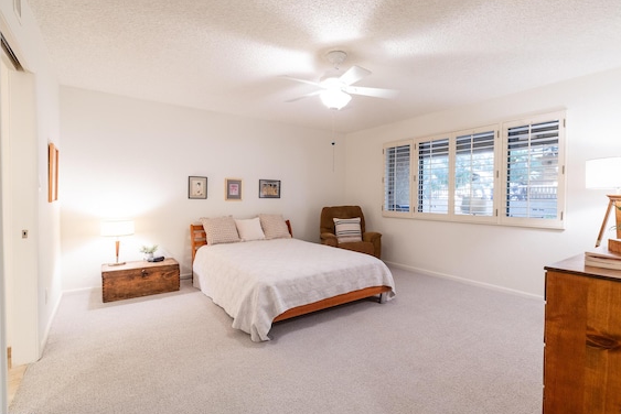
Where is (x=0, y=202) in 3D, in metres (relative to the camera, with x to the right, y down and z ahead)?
(-1.41, -0.02, 1.40)

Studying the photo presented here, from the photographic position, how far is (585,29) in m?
2.38

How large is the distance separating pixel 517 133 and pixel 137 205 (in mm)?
5114

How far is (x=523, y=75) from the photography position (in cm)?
331

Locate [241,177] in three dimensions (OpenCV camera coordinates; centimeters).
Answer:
(-116, -49, 513)

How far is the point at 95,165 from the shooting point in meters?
3.98

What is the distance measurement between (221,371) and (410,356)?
146 cm

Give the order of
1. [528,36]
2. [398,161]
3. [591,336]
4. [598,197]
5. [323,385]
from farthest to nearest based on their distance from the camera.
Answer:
[398,161] → [598,197] → [528,36] → [323,385] → [591,336]

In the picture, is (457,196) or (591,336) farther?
(457,196)

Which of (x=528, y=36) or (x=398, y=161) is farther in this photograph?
(x=398, y=161)

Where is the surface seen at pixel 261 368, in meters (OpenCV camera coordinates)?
(-0.36, 1.19, 2.28)

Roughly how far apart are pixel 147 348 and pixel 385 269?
2.51 meters

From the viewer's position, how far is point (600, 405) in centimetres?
122

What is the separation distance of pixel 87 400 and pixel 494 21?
3792mm

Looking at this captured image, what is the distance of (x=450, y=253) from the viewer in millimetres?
4614

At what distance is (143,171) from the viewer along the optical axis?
14.1 ft

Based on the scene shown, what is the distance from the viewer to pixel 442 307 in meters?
3.49

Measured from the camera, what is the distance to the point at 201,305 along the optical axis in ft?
11.7

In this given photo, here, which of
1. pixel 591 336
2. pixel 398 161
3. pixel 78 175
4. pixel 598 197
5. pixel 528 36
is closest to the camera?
pixel 591 336

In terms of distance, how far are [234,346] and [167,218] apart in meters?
2.57

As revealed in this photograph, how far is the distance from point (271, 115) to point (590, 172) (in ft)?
13.3

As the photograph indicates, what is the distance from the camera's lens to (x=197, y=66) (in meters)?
3.13

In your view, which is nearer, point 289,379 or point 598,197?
point 289,379
